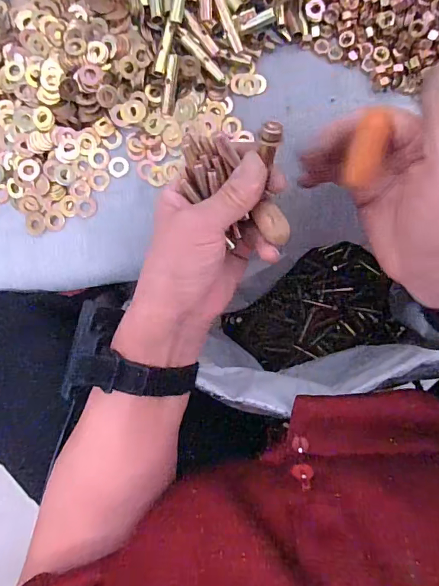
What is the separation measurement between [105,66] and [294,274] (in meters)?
0.421

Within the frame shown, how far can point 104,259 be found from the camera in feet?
1.127

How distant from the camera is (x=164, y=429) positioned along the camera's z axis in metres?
0.305

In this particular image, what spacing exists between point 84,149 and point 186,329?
0.545ft

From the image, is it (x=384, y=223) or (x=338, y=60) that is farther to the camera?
(x=338, y=60)

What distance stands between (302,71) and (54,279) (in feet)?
0.856

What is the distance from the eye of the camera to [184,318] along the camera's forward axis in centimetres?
28.3

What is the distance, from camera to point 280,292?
657 mm

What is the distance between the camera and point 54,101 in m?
0.311

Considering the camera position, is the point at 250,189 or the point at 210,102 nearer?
the point at 250,189

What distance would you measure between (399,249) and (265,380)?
7.22 inches

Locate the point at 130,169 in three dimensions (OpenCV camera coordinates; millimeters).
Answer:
(-72, -100, 336)

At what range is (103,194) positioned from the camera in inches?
13.29

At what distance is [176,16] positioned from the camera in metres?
0.295

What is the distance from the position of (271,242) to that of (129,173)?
14.4 cm

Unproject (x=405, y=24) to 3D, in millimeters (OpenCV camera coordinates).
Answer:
(138, -200, 306)

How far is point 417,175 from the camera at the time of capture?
24.2 centimetres

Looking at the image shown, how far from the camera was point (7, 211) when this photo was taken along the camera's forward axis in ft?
1.108

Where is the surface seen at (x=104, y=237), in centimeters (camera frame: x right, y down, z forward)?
(-9.4, -4.6, 34.2)

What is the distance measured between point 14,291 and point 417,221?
0.299 meters

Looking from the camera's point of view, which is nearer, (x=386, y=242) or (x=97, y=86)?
(x=386, y=242)
